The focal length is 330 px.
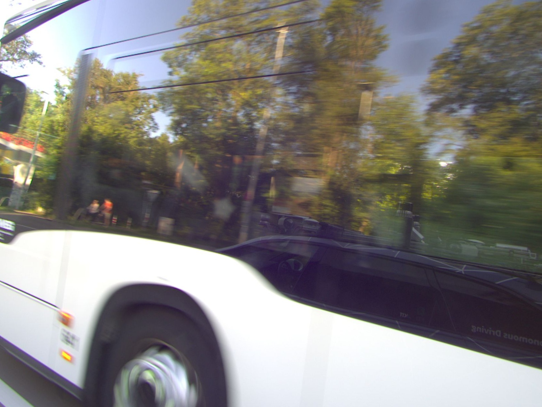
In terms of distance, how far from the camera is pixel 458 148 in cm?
106

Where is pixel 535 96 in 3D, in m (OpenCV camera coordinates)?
(0.80, -0.31, 1.04)

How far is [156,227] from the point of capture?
6.64 ft

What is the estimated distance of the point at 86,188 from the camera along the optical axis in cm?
243

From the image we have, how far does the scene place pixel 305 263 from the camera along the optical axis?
3147mm

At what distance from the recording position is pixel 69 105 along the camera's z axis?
2.32 metres

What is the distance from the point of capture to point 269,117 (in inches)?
58.6

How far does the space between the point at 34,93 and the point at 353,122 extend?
2.54 m

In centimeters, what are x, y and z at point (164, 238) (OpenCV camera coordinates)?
(-69, 22, 214)

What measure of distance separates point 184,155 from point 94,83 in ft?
2.58

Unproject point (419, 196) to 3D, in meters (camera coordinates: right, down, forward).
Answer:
(0.49, -0.02, 1.13)

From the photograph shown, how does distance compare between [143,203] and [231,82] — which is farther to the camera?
[143,203]

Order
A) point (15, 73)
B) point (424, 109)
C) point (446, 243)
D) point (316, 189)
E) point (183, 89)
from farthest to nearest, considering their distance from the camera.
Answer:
point (15, 73) → point (316, 189) → point (183, 89) → point (424, 109) → point (446, 243)

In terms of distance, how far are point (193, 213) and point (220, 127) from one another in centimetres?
62

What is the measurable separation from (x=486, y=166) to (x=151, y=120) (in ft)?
4.87

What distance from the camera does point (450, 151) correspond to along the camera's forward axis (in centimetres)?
114

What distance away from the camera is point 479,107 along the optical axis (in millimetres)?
1106

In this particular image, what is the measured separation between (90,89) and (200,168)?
90 centimetres

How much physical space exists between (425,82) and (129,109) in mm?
1564

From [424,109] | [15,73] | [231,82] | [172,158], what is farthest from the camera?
[15,73]

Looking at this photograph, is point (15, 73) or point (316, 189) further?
point (15, 73)

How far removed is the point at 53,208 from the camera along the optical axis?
94.4 inches

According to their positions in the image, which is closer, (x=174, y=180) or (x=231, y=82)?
(x=231, y=82)
